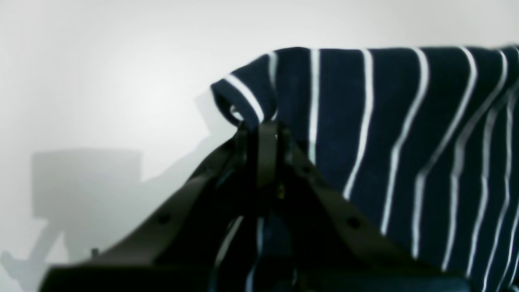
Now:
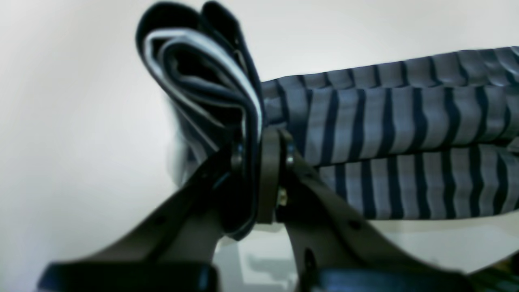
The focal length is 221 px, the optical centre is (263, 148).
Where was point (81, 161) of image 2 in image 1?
out of view
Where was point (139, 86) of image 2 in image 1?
[132, 184]
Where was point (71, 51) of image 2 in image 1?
out of view
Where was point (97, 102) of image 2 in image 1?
[38, 204]
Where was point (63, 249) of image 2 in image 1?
out of view
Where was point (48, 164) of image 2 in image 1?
out of view
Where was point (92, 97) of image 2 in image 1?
[27, 191]
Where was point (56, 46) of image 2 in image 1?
out of view
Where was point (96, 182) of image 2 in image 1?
out of view
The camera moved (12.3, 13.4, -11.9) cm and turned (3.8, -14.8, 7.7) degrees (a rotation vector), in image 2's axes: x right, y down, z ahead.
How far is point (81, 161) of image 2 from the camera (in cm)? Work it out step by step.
In image 1: out of view, so can't triangulate
Estimated depth ≈ 30.4 cm
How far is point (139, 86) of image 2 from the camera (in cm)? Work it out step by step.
In image 1: (132, 184)
Lens distortion: small
With the camera's turn undone = (132, 184) rotated by (-3.8, 14.8, -7.7) degrees = (205, 207)
Parallax in y = 207 − 86 = 121 px
Pixels from centre = 207 − 148 = 59 px
Depth = (focal length × move down − pixels from centre × move ahead) / parallax = (221 × 13.4 − 59 × (-11.9)) / 121 = (2961.4 − (-702.1)) / 121 = 3663.5 / 121 = 30.3 cm
